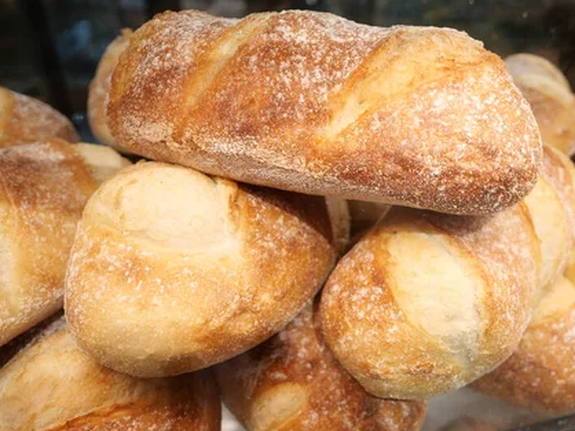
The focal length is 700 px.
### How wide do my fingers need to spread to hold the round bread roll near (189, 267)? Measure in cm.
~12.0 cm.

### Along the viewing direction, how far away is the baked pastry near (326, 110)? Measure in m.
~0.304 m.

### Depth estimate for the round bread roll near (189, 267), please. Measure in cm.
~30.3 cm.

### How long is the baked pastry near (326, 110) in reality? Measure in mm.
~187 mm.

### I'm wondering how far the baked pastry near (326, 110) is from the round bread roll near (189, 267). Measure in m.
~0.090 m.

